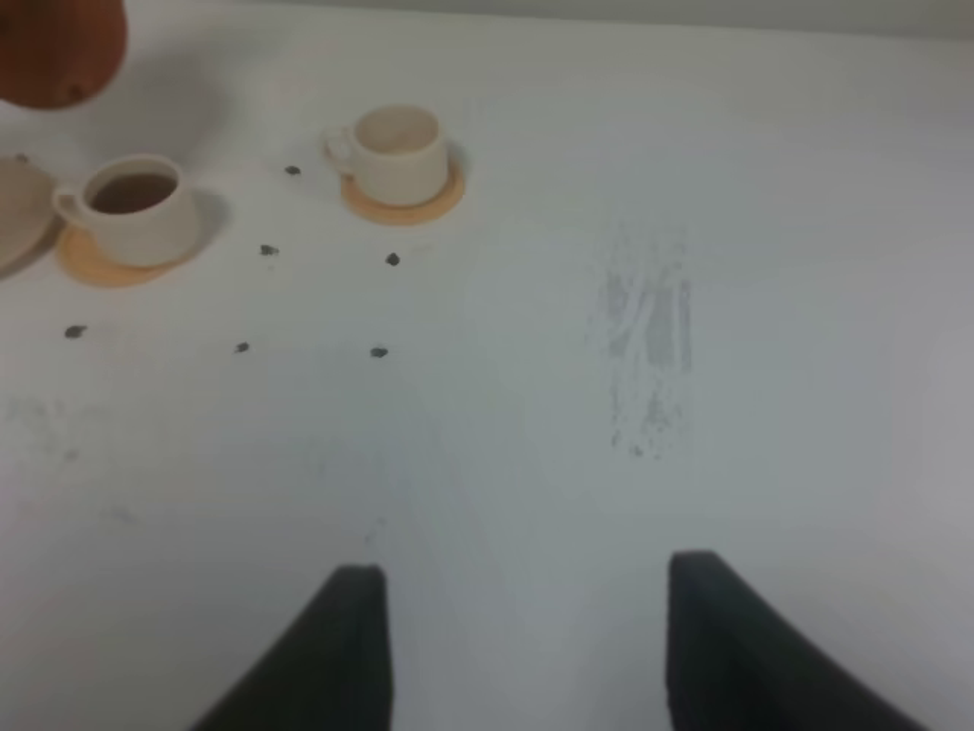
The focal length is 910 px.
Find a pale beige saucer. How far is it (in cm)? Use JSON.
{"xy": [82, 259], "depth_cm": 50.3}
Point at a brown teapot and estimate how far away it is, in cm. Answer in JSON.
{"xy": [63, 46], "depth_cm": 43.9}
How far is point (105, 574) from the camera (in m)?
0.376
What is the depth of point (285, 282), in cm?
49.8
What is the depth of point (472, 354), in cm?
45.7
